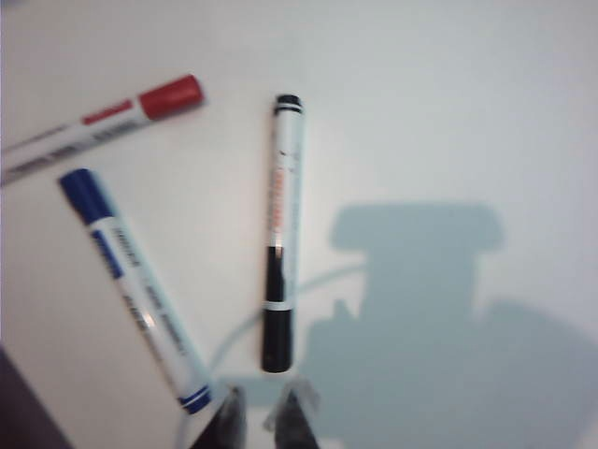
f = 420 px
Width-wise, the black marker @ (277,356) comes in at 1.4 centimetres.
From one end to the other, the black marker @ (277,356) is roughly 14.2 centimetres.
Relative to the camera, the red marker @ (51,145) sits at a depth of 22.9 centimetres.
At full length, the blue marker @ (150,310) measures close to 14.1 centimetres.
